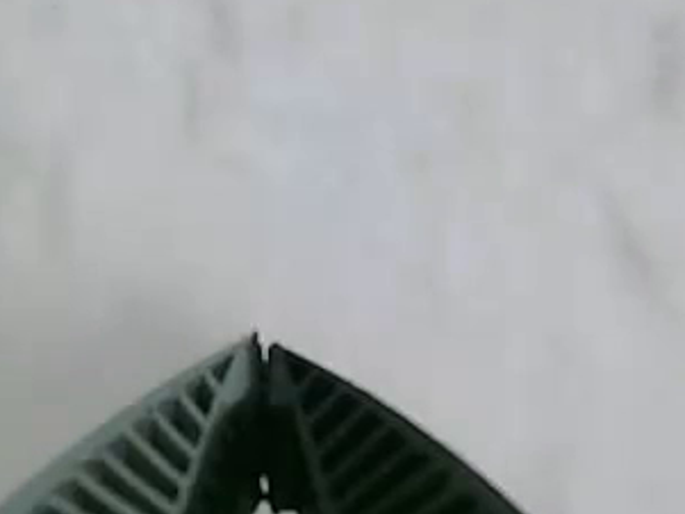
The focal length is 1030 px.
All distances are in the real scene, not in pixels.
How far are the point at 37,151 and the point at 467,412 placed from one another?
0.069 meters

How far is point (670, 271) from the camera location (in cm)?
13.1

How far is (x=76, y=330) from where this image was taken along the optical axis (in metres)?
0.140

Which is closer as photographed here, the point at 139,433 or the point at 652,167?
the point at 139,433

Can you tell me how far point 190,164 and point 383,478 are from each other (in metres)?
0.059

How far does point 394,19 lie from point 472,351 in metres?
0.046

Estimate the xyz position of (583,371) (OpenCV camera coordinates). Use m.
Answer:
(0.030, 0.014, 0.131)

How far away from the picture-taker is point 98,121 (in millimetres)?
144

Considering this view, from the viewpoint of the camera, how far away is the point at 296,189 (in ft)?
0.456

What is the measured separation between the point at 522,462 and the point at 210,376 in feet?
0.136

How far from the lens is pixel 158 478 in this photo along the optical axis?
3.95 inches

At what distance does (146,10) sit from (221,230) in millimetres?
34

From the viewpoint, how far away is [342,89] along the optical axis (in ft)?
0.459

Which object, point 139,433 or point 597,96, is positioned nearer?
point 139,433

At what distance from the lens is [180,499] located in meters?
0.096

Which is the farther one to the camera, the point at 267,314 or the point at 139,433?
the point at 267,314

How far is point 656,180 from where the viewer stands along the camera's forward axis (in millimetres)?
133

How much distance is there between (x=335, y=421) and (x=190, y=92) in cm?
5.6

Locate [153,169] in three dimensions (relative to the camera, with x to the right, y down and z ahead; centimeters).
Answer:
(-2.6, -1.2, 14.2)

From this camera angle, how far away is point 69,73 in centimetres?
14.6

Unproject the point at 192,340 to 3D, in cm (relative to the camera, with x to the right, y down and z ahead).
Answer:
(-2.0, 1.1, 13.8)
